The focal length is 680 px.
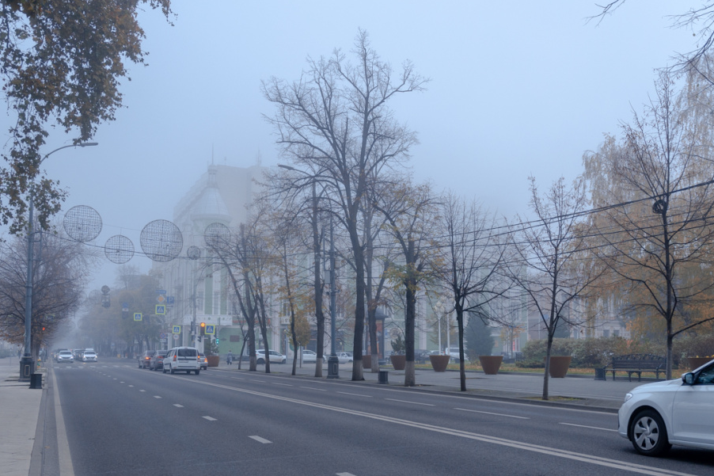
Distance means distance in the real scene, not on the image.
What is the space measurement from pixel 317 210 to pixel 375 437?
19787mm

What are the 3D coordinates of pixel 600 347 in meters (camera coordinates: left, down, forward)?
(-14.29, 6.41, 39.83)

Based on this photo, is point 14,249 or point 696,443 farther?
point 14,249

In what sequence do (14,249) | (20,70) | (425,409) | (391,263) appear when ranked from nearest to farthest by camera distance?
(20,70)
(425,409)
(391,263)
(14,249)

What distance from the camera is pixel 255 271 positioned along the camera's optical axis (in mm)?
44225

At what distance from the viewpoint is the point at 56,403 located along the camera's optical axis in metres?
20.2

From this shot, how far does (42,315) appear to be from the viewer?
1681 inches

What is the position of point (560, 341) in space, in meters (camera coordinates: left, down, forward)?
(-12.67, 6.47, 42.33)

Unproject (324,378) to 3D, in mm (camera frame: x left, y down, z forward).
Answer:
(1751, 7701, 37085)

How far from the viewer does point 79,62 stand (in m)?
14.4

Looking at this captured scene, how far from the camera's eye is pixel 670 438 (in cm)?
909

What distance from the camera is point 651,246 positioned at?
1286 inches

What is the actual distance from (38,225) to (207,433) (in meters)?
28.2

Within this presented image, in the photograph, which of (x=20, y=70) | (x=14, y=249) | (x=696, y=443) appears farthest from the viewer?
(x=14, y=249)

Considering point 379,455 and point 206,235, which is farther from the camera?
point 206,235

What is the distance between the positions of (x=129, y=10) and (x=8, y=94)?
3087 mm

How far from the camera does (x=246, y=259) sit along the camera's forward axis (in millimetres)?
45255

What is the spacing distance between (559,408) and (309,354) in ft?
191

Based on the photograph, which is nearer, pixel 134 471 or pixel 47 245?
pixel 134 471

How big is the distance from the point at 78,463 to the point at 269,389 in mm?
16024

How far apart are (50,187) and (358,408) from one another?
9.15 meters

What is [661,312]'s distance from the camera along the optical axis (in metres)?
18.6

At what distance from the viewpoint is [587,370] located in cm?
3887
